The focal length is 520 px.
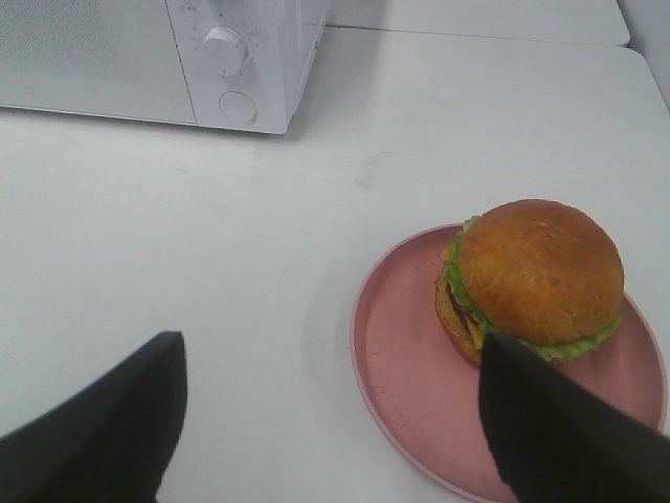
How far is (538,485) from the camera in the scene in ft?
0.31

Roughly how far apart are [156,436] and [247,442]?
0.853 feet

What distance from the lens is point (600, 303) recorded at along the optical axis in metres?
0.31

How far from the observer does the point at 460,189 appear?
49.3cm

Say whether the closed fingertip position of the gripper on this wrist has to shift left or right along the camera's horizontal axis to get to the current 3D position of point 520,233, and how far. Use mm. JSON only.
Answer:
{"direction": "right", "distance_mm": 115}

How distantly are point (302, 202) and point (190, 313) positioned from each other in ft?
0.47

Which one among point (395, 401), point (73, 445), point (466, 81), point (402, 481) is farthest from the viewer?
point (466, 81)

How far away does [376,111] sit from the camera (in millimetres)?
573

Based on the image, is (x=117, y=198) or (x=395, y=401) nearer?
(x=395, y=401)

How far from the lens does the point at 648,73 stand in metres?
0.62

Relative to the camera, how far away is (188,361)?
1.242 feet

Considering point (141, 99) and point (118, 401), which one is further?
point (141, 99)

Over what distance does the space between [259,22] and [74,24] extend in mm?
171

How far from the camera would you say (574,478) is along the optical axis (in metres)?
0.08

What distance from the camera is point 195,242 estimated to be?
0.45m

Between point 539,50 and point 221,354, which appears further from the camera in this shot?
point 539,50

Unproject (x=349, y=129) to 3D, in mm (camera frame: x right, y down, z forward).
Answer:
(15, -108, 553)

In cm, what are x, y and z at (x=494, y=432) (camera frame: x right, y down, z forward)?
(3.4, 4.3, 11.3)

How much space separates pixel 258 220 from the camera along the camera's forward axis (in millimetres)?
467

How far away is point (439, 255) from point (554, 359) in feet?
0.40

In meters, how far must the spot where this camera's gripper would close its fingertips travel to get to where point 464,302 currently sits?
0.23

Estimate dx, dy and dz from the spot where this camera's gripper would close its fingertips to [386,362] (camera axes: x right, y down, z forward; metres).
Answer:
(0.037, 0.062, 0.253)

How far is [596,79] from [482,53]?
0.13 meters

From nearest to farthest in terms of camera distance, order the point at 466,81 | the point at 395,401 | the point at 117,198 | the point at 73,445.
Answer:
1. the point at 73,445
2. the point at 395,401
3. the point at 117,198
4. the point at 466,81

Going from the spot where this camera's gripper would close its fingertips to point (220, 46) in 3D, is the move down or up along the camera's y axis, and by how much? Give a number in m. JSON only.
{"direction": "up", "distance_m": 0.186}

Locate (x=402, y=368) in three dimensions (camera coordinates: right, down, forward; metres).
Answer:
(0.048, 0.097, 0.370)

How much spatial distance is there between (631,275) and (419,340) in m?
0.19
